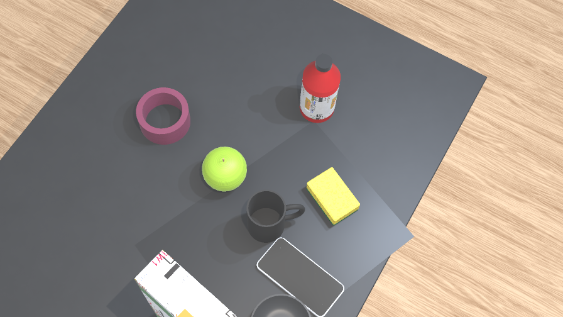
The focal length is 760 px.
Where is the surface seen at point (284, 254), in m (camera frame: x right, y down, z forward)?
(0.006, 0.174, 1.373)

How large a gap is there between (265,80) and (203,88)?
12.5 centimetres

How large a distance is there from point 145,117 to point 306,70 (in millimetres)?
334

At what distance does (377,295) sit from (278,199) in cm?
94.0

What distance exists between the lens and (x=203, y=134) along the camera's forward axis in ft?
4.832

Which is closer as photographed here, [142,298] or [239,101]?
[142,298]

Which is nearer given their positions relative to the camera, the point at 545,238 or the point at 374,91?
the point at 374,91

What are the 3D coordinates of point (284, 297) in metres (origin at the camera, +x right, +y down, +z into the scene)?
(0.006, 0.244, 1.331)

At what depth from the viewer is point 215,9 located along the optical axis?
158.8 centimetres

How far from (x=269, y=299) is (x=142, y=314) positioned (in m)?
0.226

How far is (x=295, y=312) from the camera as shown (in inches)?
52.53

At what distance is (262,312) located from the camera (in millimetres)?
1329

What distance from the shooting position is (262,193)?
4.392 feet

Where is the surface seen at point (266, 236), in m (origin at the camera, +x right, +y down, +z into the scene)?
(-0.028, 0.140, 1.356)

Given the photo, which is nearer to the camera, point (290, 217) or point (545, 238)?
point (290, 217)

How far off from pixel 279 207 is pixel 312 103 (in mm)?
207

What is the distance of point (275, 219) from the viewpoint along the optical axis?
1404 mm

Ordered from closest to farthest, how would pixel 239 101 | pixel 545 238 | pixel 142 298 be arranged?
1. pixel 142 298
2. pixel 239 101
3. pixel 545 238

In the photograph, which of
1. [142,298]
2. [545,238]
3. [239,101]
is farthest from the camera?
[545,238]

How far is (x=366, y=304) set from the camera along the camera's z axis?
7.117 ft

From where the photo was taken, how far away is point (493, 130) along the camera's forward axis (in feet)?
7.876

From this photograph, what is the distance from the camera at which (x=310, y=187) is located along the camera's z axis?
55.26 inches

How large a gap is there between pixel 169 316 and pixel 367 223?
18.10 inches
